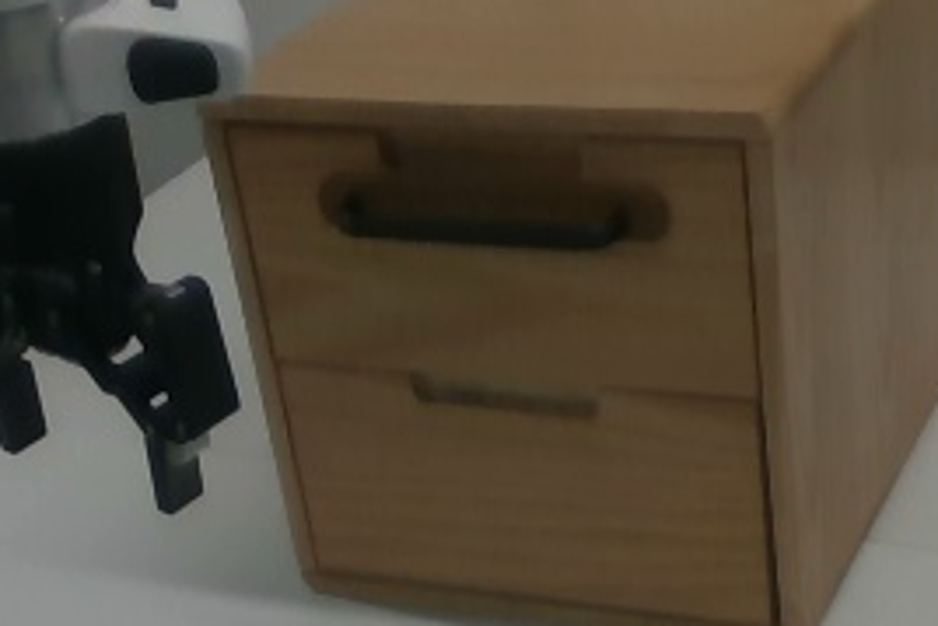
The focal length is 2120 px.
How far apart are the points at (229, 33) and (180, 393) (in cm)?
13.7
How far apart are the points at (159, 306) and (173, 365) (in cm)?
2.4
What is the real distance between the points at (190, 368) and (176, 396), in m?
0.012
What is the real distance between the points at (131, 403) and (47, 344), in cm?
4.6
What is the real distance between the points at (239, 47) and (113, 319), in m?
0.119
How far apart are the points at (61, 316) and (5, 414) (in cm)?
9.4
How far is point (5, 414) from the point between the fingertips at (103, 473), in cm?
5.0
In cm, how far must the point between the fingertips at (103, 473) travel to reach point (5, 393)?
5.4
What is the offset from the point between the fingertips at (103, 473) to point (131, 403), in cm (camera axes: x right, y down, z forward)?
2.3, -2.4, -5.9
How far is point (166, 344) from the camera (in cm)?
80.7
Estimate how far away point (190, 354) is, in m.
0.816
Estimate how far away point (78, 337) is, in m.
0.828
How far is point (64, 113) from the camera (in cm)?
76.5
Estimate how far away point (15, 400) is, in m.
0.906
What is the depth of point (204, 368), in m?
0.824
